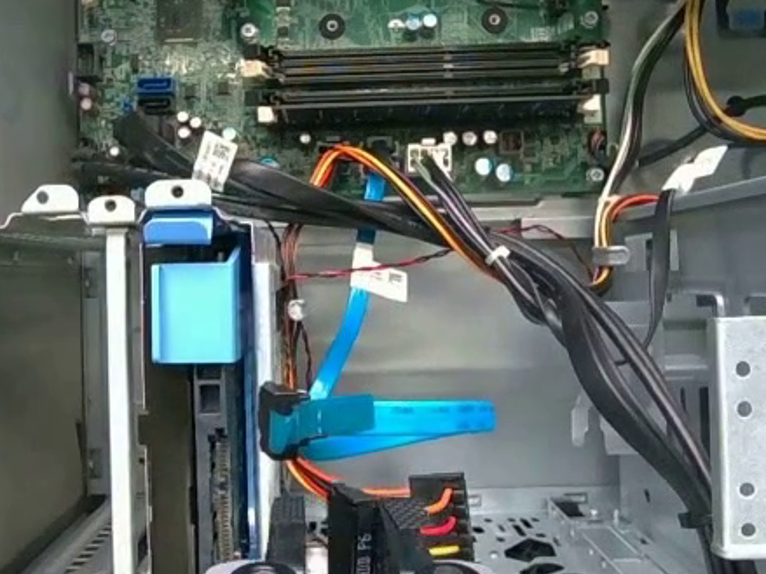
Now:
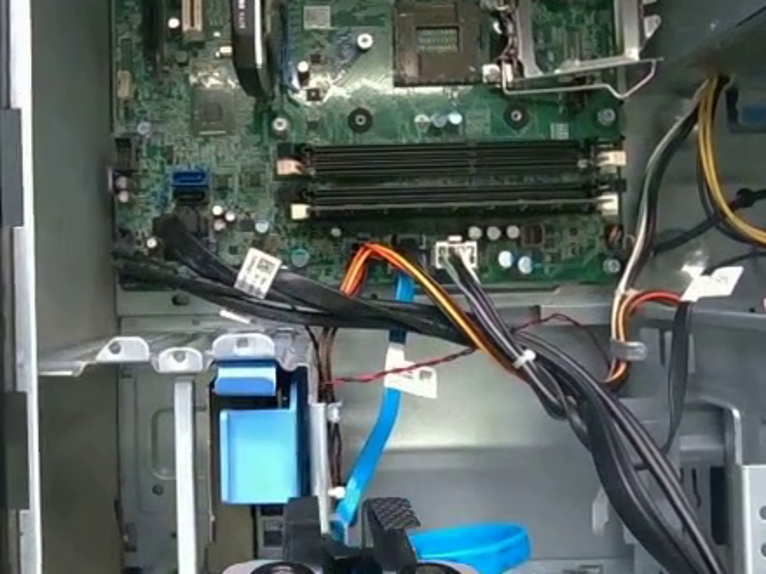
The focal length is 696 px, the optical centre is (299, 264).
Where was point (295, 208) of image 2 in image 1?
[262, 110]
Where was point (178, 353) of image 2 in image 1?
[109, 202]
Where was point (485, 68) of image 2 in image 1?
out of view
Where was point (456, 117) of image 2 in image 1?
[431, 20]
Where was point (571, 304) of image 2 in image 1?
[553, 217]
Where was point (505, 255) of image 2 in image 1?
[482, 162]
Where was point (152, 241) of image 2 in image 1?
[115, 149]
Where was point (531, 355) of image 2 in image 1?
[505, 251]
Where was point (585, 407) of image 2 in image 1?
[560, 300]
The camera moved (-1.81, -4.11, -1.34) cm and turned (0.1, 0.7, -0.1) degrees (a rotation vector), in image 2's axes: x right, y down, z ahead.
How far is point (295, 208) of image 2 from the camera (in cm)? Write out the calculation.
Same point in image 1: (262, 110)
Lens distortion: small
With the camera's turn undone = (262, 110) rotated by (-0.1, -0.7, 0.1) degrees = (254, 111)
Parallax in y = 111 - 208 = -97 px
Pixels from centre = 111 - 264 = -153 px
Depth = (focal length × move down - pixels from centre × move ahead) / parallax = (696 × (-4.11) - (-153) × (-1.34)) / (-97) = (-2860.56 - 205.02) / (-97) = -3065.58 / (-97) = 31.6 cm
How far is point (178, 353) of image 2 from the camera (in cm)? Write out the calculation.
Same point in image 1: (109, 202)
Lens distortion: small
With the camera's turn undone = (109, 202) rotated by (-0.1, -0.7, 0.1) degrees = (100, 203)
Parallax in y = 203 - 353 = -150 px
Pixels from centre = 203 - 264 = -61 px
Depth = (focal length × move down - pixels from centre × move ahead) / parallax = (696 × (-4.11) - (-61) × (-1.34)) / (-150) = (-2860.56 - 81.74) / (-150) = -2942.3 / (-150) = 19.6 cm
